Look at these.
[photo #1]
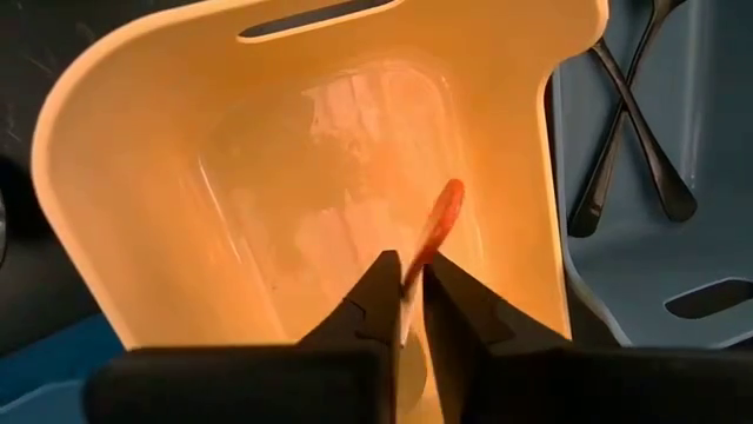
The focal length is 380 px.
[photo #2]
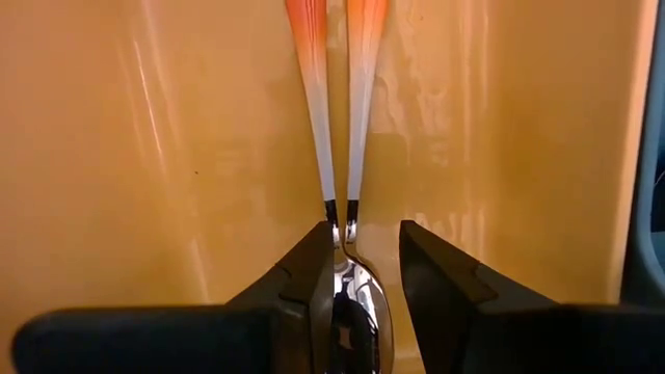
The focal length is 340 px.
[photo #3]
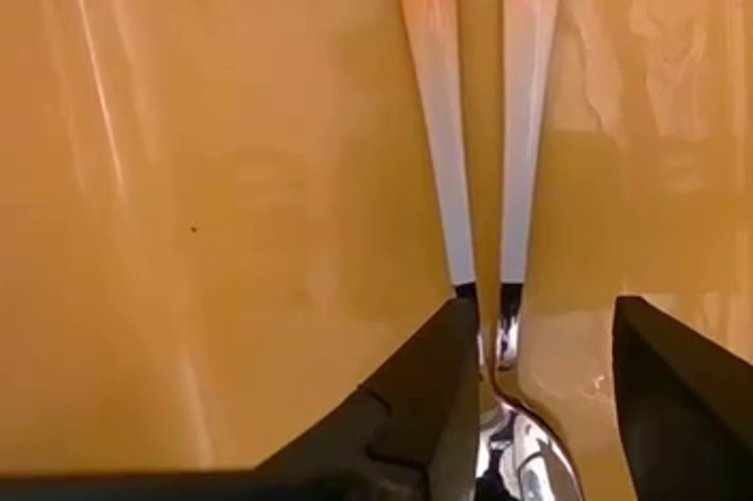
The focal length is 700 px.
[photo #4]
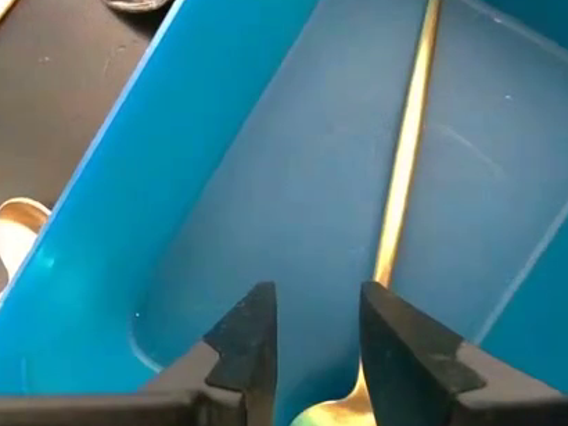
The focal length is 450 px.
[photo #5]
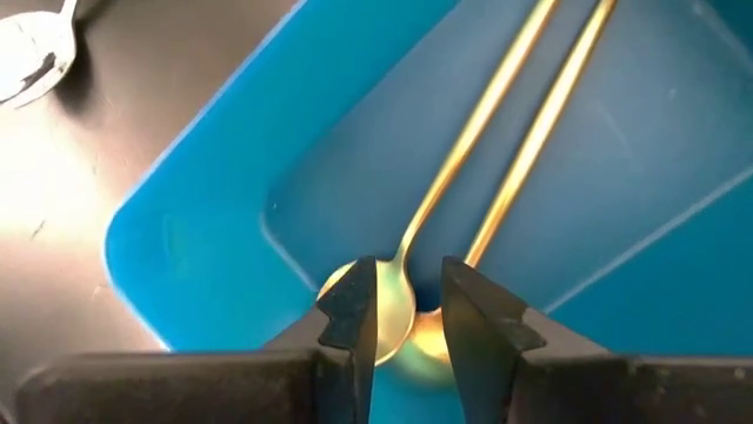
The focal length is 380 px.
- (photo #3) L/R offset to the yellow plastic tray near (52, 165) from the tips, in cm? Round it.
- 7 cm left
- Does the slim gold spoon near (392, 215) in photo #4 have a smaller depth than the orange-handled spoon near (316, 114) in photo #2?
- no
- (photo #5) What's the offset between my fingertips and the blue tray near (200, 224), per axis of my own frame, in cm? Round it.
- 7 cm left, 1 cm up and 2 cm forward
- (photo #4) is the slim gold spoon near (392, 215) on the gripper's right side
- yes
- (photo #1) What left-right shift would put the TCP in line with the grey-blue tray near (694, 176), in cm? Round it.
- 17 cm right
